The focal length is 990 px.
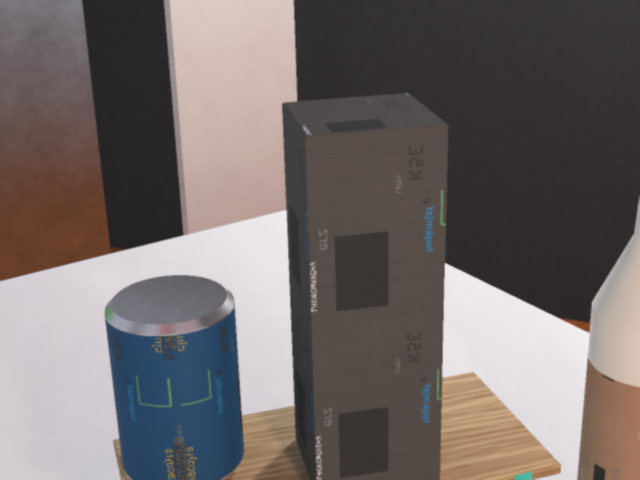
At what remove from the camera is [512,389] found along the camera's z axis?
0.91 metres

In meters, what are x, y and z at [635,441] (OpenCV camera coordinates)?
(0.202, 0.129, 0.634)

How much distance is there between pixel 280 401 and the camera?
35.53 inches

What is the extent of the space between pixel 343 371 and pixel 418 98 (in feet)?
7.73

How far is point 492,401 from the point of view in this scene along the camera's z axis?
66.2 centimetres

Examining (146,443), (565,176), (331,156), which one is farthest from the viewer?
(565,176)

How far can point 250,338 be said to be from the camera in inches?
40.11

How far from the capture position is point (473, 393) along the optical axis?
2.204ft

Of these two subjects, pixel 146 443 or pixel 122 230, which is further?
pixel 122 230

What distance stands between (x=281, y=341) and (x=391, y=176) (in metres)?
0.53

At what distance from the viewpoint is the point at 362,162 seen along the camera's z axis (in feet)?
1.62

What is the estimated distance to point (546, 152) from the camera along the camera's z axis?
2.73 m

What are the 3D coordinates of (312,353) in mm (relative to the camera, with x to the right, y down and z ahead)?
(-4, 60, 528)

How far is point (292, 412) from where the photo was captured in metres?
0.66

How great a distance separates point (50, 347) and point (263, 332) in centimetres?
21.8

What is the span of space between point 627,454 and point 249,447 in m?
0.24

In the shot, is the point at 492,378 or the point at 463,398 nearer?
the point at 463,398
